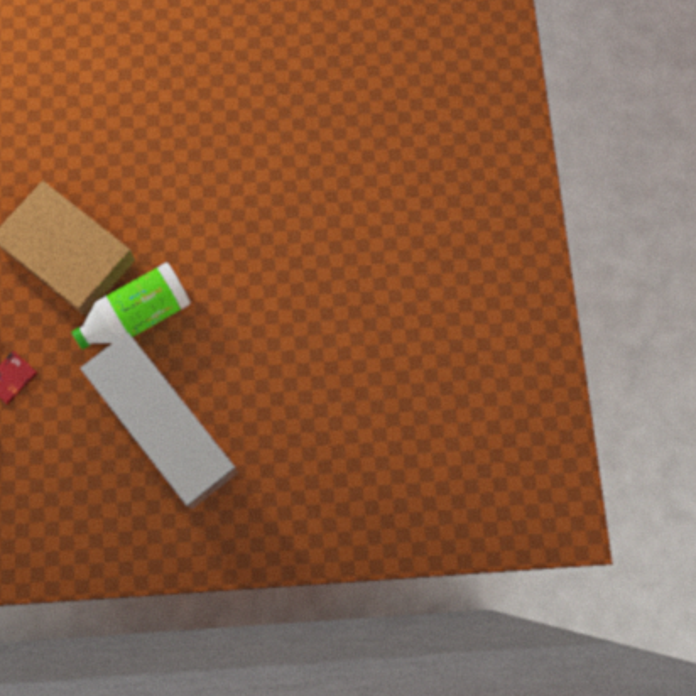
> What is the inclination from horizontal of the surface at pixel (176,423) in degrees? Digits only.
0
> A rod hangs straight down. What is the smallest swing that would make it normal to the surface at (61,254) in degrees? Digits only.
0
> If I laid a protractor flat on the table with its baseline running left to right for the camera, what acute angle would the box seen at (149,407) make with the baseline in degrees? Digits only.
50
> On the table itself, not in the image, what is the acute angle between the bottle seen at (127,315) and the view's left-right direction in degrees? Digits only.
32
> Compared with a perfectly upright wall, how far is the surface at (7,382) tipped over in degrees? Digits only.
90
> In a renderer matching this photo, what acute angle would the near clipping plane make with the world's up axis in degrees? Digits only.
75
